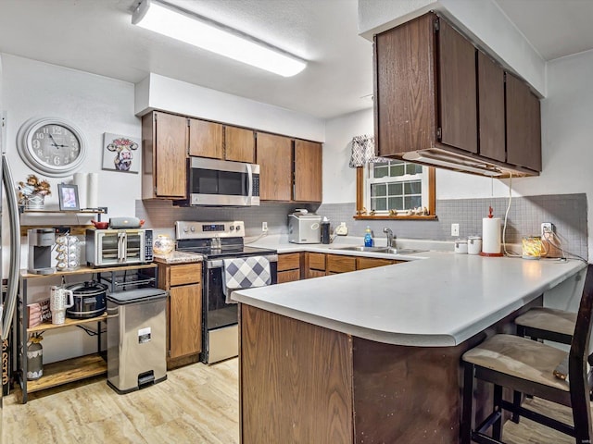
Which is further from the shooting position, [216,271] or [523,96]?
[216,271]

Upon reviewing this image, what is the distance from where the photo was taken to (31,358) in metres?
2.52

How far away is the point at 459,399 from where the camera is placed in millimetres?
1648

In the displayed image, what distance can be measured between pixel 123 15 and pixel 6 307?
1.76 metres

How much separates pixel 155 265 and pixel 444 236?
8.40ft

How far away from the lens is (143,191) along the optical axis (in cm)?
336

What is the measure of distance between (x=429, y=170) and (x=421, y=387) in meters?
2.51

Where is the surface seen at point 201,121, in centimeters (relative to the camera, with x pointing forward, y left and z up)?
(344, 88, 94)

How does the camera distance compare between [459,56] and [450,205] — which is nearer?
[459,56]

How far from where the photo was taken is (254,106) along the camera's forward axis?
380 cm

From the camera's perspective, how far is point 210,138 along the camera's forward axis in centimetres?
350

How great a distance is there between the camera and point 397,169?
392 cm

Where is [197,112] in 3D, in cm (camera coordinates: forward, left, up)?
(338, 90, 101)

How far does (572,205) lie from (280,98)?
2652mm

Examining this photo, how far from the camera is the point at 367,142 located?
4031 mm

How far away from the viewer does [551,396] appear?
133 centimetres

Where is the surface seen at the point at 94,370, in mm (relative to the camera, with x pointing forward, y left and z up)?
(2721, 1492, -1096)

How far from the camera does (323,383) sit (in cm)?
119

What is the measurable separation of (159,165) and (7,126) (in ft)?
3.53

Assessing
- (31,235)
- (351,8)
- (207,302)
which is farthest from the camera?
(207,302)

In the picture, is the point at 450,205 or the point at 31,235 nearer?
the point at 31,235

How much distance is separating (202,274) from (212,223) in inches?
32.1

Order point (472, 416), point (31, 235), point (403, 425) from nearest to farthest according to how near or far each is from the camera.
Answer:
1. point (403, 425)
2. point (472, 416)
3. point (31, 235)
